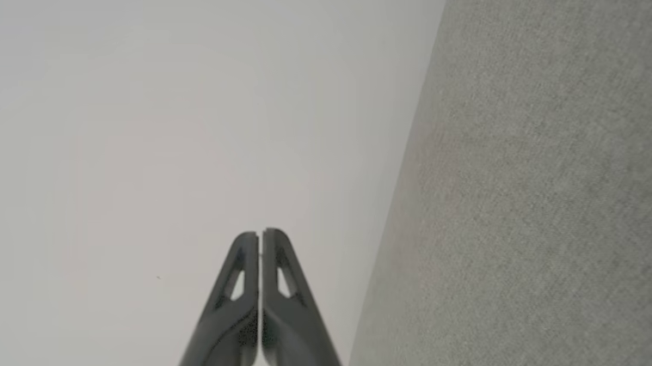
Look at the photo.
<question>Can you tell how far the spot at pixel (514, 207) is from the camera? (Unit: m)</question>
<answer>0.24 metres</answer>
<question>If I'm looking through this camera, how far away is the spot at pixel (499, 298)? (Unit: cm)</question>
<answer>25 centimetres</answer>
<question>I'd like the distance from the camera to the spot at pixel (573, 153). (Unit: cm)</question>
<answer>20 centimetres</answer>
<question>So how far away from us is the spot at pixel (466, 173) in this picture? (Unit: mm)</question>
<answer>296 millimetres</answer>
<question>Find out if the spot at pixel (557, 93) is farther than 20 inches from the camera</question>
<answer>no</answer>
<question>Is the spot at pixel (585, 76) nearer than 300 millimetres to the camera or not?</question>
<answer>yes</answer>
